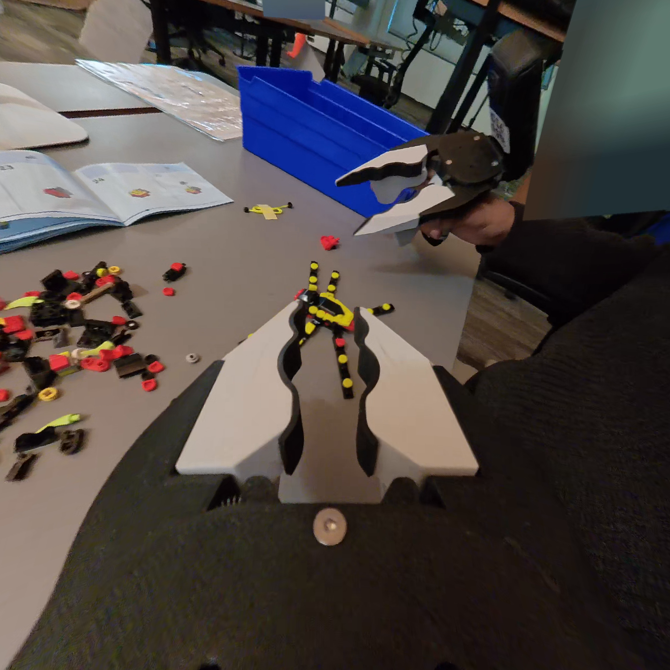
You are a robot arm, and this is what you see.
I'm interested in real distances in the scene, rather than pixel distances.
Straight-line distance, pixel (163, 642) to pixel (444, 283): 42.4 cm.
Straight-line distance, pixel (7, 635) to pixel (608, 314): 39.2 cm.
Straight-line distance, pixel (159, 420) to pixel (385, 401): 6.1 cm.
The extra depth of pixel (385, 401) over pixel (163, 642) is 4.2 cm.
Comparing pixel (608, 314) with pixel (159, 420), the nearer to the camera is pixel (159, 420).
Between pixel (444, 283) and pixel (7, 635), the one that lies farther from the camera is pixel (444, 283).
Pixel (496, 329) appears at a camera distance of 165.8 cm.
